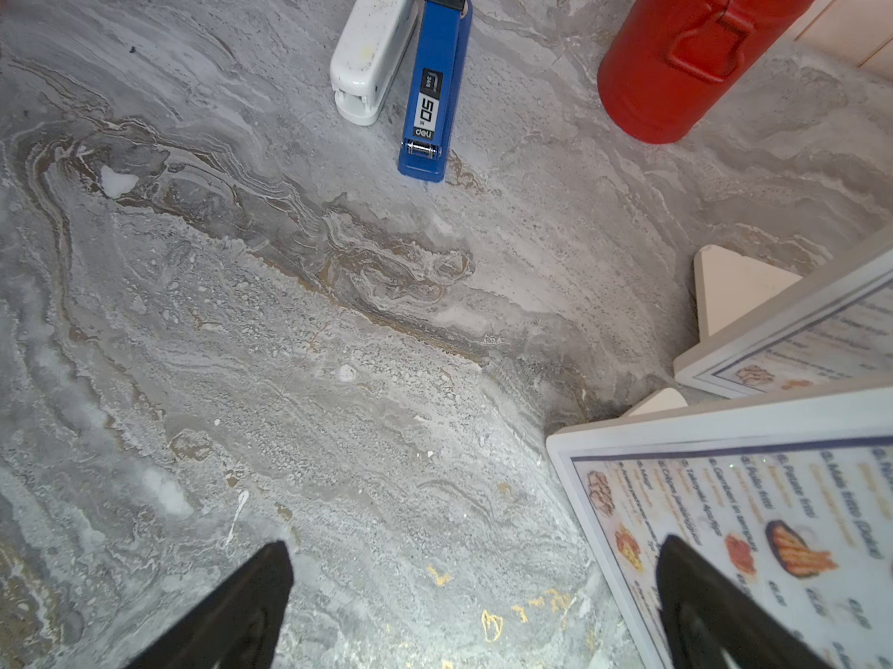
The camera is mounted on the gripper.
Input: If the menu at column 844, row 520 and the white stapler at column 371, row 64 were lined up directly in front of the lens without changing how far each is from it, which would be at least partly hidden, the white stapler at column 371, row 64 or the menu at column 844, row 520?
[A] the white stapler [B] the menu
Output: [A] the white stapler
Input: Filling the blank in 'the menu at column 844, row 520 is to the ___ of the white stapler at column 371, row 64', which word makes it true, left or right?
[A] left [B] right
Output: [B] right
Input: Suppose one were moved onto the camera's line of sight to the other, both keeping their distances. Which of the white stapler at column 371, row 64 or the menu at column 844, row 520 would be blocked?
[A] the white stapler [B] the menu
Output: [A] the white stapler
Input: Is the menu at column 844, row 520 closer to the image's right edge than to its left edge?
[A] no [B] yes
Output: [B] yes
